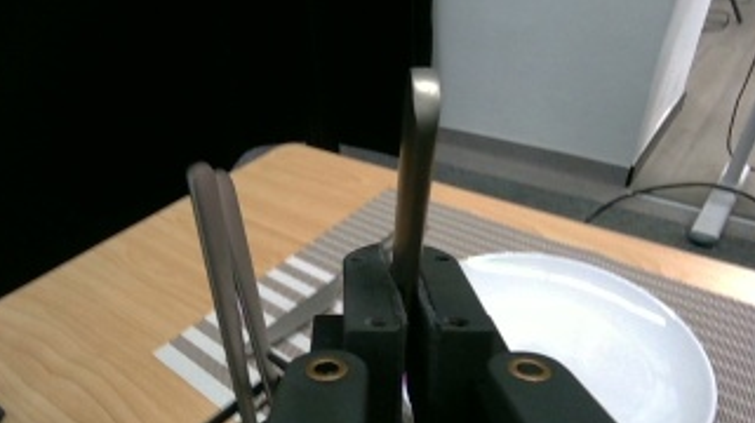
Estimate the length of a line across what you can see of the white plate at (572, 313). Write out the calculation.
Real size ~ 18.3 cm
Edges: (491, 254), (711, 418)
Size in the image = sqrt((711 - 491)**2 + (418 - 254)**2) = 274 px
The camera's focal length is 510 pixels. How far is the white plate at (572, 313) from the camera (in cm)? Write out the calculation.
Depth = focal length * real size / size in the image = 510 * 18.3 / 274 = 34.1 cm
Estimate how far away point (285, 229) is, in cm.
51.3
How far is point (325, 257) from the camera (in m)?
0.47
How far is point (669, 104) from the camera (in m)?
1.87
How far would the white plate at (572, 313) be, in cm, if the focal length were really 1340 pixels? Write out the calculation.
Depth = focal length * real size / size in the image = 1340 * 18.3 / 274 = 89.5 cm
